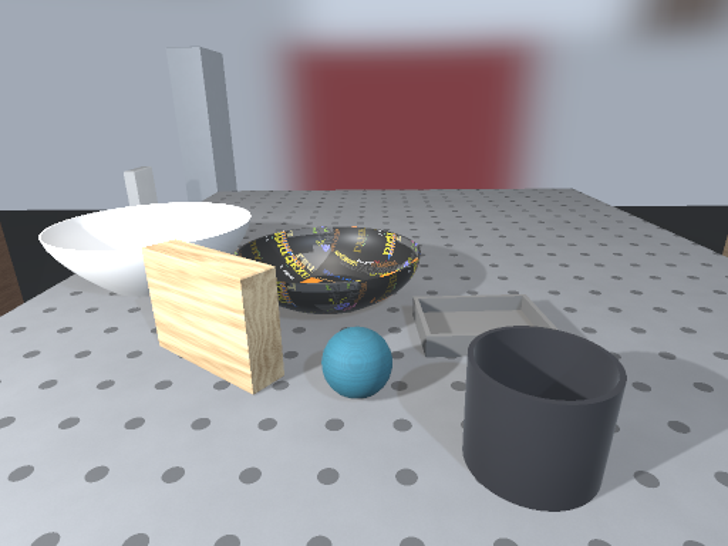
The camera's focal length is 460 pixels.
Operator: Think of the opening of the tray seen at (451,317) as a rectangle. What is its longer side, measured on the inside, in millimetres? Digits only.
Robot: 81
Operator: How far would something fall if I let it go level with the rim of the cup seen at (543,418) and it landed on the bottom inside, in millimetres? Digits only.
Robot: 50
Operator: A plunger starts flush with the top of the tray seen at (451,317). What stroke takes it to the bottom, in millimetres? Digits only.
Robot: 12
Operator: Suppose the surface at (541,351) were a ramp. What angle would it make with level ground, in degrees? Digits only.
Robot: 89
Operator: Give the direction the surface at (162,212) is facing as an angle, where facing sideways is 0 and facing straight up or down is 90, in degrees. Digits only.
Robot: 24
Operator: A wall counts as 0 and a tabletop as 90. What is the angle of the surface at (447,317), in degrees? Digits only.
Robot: 88
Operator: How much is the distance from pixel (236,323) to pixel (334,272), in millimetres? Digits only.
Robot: 191
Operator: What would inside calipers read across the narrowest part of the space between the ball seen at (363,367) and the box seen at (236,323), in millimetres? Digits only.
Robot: 28
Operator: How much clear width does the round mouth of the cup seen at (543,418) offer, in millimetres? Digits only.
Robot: 58
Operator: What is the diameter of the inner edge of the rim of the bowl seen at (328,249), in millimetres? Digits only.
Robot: 149
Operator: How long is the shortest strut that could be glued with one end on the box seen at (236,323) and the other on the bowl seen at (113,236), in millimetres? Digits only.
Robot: 45
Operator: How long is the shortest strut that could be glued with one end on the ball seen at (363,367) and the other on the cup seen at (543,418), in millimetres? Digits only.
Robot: 46
